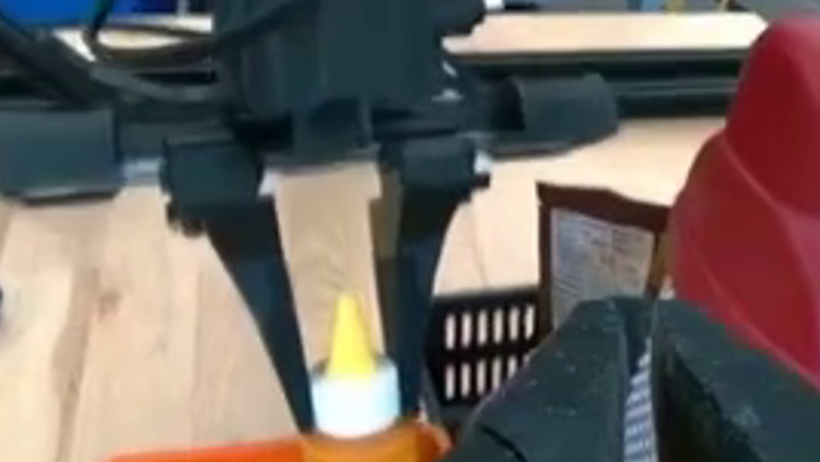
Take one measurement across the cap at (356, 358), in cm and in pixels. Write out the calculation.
Physical size ≈ 4.3 cm
Edge pixels: (356, 298), (356, 439)
Size in the image = 439 - 298 = 141 px
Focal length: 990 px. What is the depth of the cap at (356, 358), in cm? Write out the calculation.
Depth = focal length · physical size / size in the image = 990 · 4.3 / 141 = 30.2 cm
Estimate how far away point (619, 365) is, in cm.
8.8
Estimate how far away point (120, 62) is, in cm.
64.5
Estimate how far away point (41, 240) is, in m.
0.499
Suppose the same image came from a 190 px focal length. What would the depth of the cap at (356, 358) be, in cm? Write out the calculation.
Depth = focal length · physical size / size in the image = 190 · 4.3 / 141 = 5.8 cm
